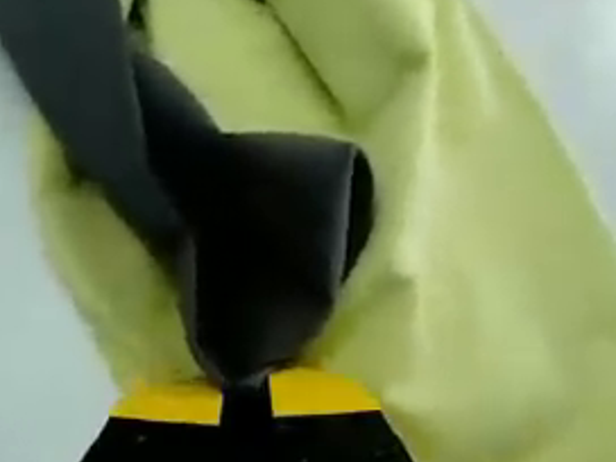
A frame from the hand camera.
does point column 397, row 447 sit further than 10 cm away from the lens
no
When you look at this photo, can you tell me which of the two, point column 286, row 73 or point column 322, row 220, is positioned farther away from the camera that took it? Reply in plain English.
Point column 286, row 73 is further.
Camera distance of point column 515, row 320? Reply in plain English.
The depth is 13.7 cm.
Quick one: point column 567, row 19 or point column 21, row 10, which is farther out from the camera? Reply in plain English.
Looks like point column 567, row 19.
